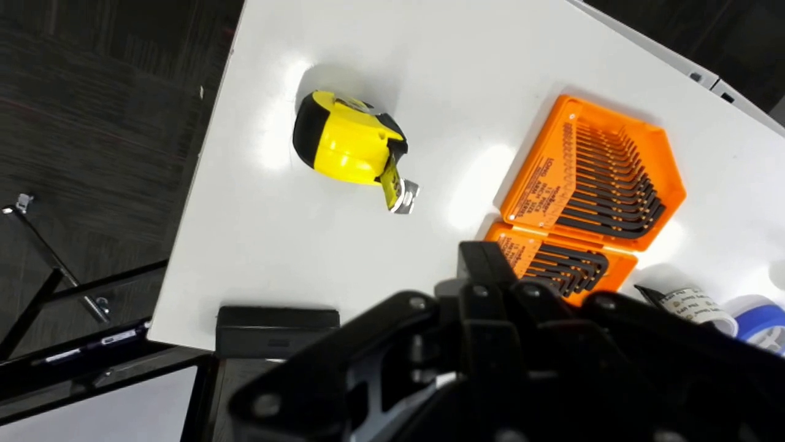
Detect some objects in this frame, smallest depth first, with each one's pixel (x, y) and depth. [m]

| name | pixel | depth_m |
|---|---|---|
| yellow tape measure | [341, 138] | 0.313 |
| orange hex key set | [597, 185] | 0.452 |
| white printed tape roll | [691, 304] | 0.551 |
| blue tape roll | [755, 320] | 0.612 |
| black metal stand | [46, 296] | 1.386 |

